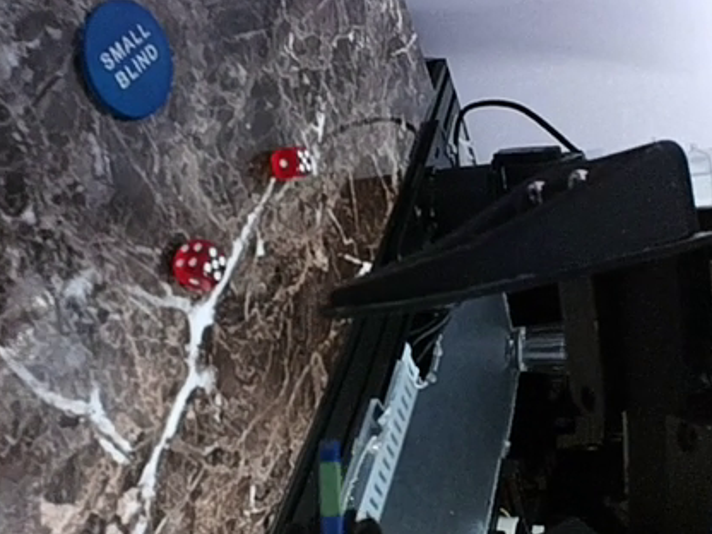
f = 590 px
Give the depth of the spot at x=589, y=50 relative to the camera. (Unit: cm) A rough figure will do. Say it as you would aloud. Fifty-eight centimetres.
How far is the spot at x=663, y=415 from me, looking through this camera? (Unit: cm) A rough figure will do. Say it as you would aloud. Fourteen centimetres.
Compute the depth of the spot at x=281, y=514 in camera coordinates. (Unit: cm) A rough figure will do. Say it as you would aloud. Twenty-nine centimetres.
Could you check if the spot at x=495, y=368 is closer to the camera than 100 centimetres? Yep.
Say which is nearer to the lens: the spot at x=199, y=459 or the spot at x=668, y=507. The spot at x=668, y=507.
